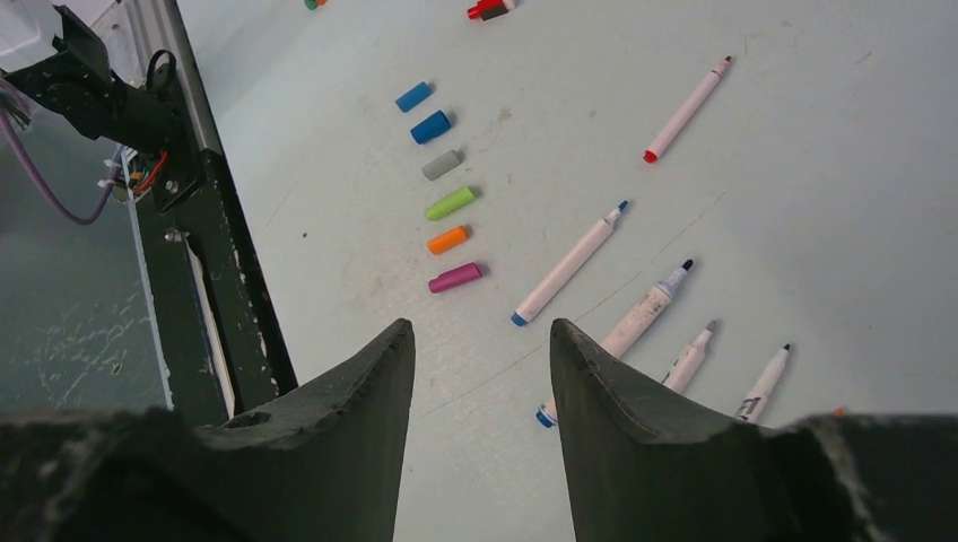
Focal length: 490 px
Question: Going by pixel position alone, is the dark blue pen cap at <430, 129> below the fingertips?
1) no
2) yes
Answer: 1

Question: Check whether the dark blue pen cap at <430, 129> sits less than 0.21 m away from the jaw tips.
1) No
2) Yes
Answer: 1

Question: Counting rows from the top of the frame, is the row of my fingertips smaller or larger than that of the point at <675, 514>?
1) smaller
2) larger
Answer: 1

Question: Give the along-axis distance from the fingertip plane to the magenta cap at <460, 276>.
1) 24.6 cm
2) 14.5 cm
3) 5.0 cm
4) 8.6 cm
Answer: 2

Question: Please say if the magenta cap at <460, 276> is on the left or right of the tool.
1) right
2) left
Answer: 2

